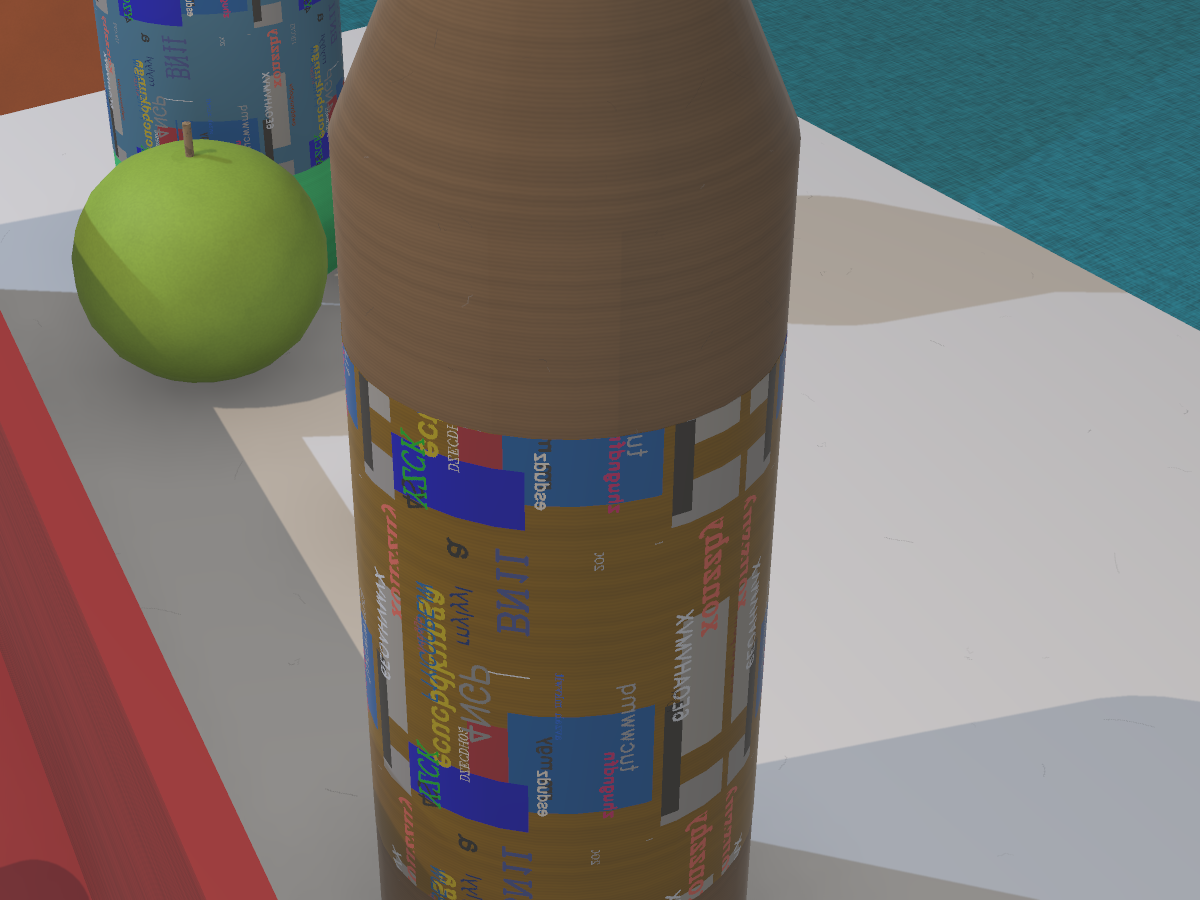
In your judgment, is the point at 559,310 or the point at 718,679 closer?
the point at 559,310

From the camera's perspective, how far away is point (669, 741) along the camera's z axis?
1.167 ft

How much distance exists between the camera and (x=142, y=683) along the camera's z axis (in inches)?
12.24

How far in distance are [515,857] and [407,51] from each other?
0.149m

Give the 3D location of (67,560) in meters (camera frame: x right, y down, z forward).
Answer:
(-0.089, 0.018, 0.337)

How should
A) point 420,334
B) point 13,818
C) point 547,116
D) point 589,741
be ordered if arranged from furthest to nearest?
point 13,818
point 589,741
point 420,334
point 547,116

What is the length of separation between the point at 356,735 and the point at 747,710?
0.455 ft

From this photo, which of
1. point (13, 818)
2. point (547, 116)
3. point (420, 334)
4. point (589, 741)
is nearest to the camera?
point (547, 116)

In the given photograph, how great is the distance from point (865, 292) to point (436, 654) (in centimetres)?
34.7

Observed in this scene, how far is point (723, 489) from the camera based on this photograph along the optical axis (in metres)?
0.333

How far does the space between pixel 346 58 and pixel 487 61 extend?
21.43 inches

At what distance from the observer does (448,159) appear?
0.972 feet

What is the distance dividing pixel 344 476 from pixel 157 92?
0.462ft

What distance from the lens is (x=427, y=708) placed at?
35.5 centimetres

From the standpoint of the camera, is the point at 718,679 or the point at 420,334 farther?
the point at 718,679

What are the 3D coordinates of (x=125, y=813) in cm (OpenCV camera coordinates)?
(-7.9, 6.1, 33.7)

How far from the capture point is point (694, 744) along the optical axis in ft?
1.182

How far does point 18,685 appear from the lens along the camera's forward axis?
18.69 inches

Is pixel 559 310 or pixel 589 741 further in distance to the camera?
pixel 589 741

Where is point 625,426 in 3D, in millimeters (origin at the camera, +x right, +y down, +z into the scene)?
(4, -4, 315)

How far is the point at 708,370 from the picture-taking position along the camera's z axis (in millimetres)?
317

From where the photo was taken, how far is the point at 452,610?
33.9 centimetres

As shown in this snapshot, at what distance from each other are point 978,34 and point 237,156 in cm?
276.4
